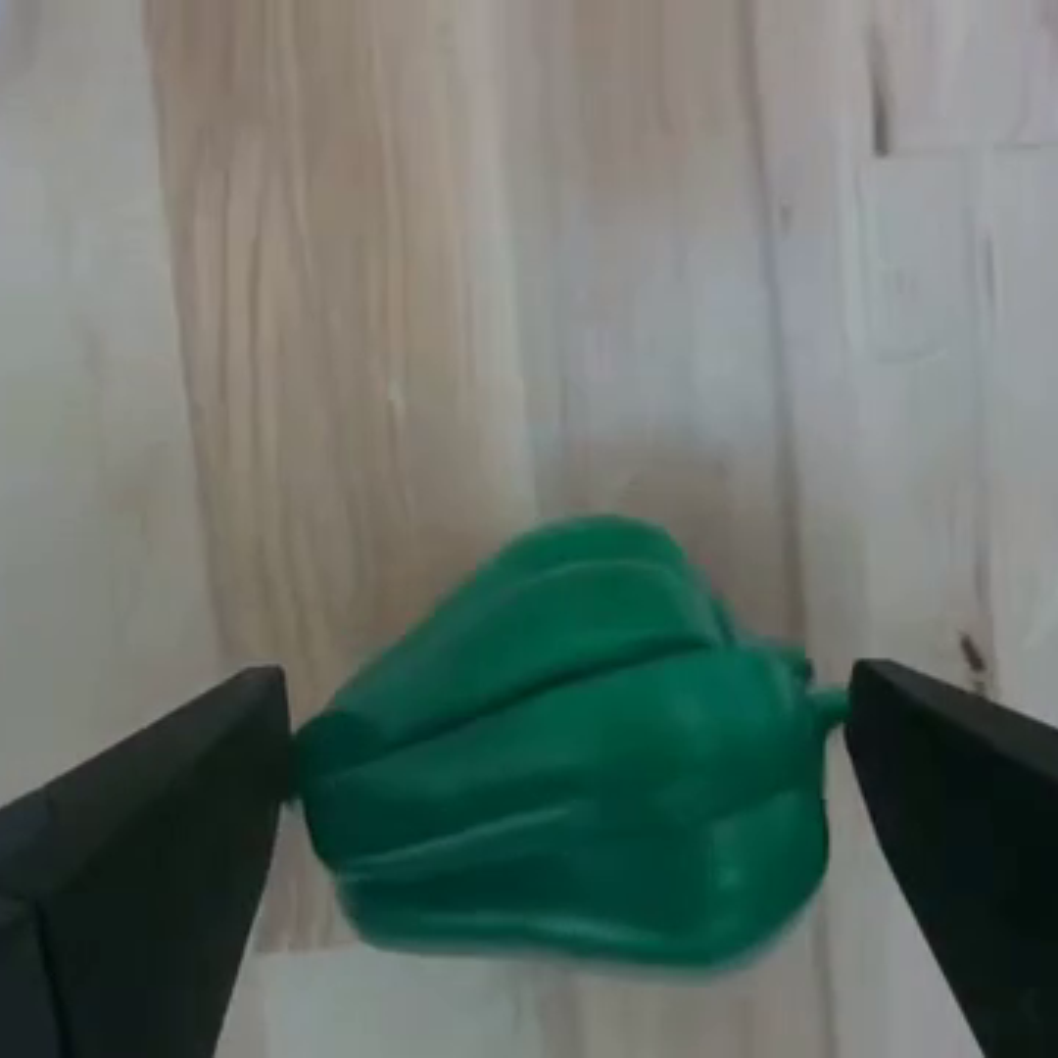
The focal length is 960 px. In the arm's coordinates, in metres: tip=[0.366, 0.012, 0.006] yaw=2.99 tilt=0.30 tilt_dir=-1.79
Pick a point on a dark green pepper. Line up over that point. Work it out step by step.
Dark green pepper: at (562, 733)
Where the gripper would land: (571, 698)
Gap right in the picture ≈ -0.002 m
Gap up in the picture ≈ 0.001 m
Picture right, in the arm's axes = (cos(yaw), sin(yaw)) = (cos(2.99), sin(2.99)) = (-0.989, 0.151)
Picture up, in the arm's axes = (-sin(yaw), cos(yaw)) = (-0.151, -0.989)
Move = gap right × picture right + gap up × picture up = -0.002 × (-0.989, 0.151) + 0.001 × (-0.151, -0.989) = (0.002, -0.001) m
Goal = tip + move = (0.366, 0.012) + (0.002, -0.001) = (0.368, 0.011) m
Distance to move = √(0.002² + (-0.001)²) = 0.002 m
Already lined up (within 0.02 m)? 0.002 < 0.02, so yes
